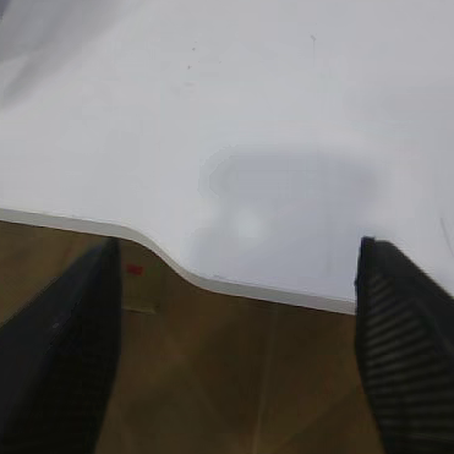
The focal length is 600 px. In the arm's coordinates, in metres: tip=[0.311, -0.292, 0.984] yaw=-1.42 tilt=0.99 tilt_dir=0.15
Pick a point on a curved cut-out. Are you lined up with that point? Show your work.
Curved cut-out: at (189, 271)
Where the gripper would land if lowered straight down: (230, 432)
Gap right in the picture ~ -0.024 m
Gap up in the picture ~ 0.085 m
Picture right, in the arm's axes = (cos(yaw), sin(yaw)) = (cos(-1.42), sin(-1.42)) = (0.150, -0.989)
Picture up, in the arm's axes = (-sin(yaw), cos(yaw)) = (0.989, 0.150)
Move = gap right * picture right + gap up * picture up = -0.024 * (0.150, -0.989) + 0.085 * (0.989, 0.150) = (0.080, 0.036) m
New position = tip + move = (0.311, -0.292) + (0.080, 0.036) = (0.391, -0.256) m
Distance to move = sqrt(0.080**2 + 0.036**2) = 0.088 m
Lined up (within 0.02 m)? 0.088 >= 0.02, so no
